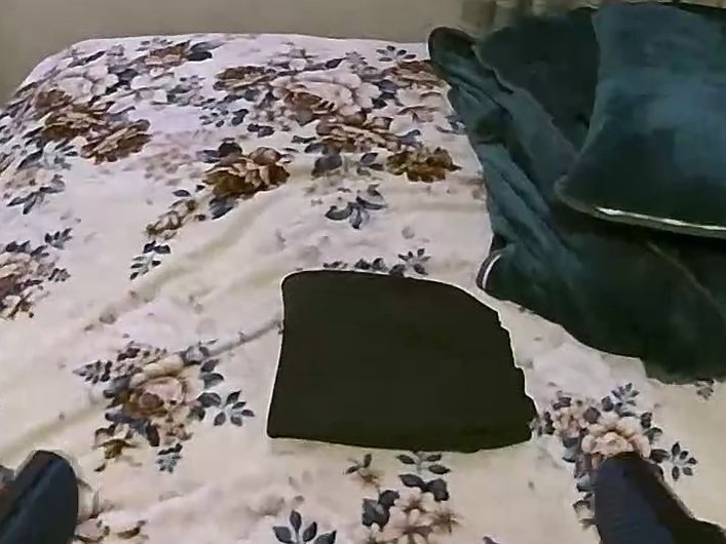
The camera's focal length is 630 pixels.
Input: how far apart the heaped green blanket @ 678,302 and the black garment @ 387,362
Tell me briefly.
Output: The distance is about 0.377 metres.
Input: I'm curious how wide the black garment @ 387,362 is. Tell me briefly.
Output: Looks like 0.293 metres.
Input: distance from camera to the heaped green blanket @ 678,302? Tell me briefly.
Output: Around 0.709 metres.
